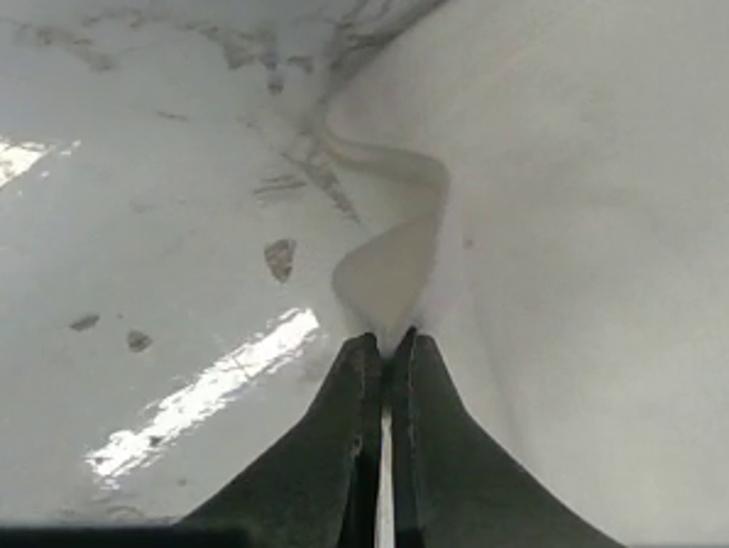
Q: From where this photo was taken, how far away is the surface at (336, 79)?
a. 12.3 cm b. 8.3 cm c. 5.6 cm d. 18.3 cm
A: d
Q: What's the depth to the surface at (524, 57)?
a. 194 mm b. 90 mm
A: a
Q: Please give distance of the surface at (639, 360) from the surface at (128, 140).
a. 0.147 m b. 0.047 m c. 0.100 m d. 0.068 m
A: a
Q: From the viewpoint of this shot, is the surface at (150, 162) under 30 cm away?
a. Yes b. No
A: a
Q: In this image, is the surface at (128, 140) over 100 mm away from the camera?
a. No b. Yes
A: b
